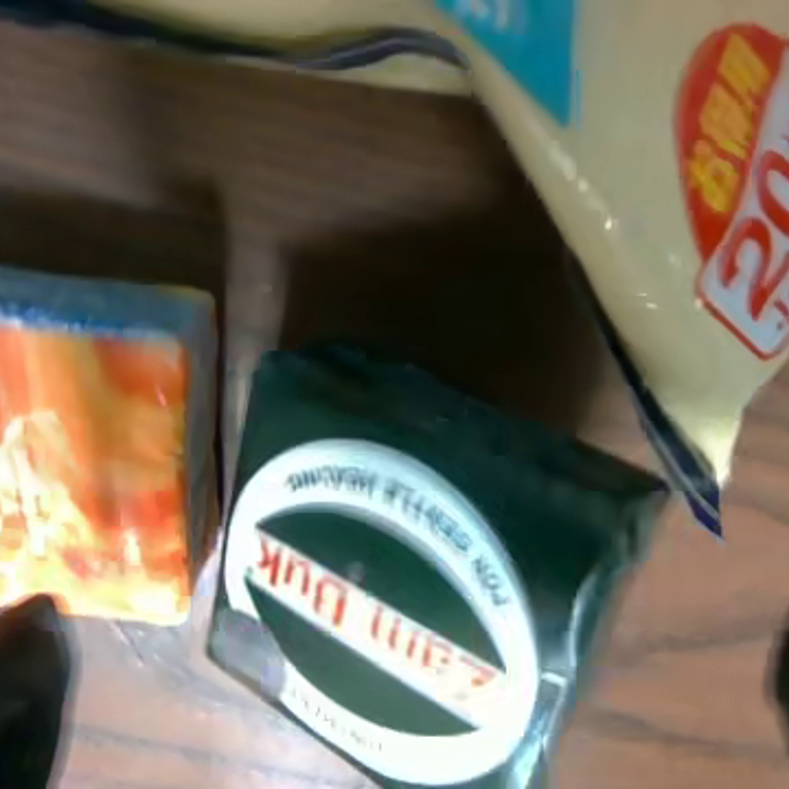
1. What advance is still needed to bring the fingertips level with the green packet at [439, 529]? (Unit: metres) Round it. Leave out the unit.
0.01
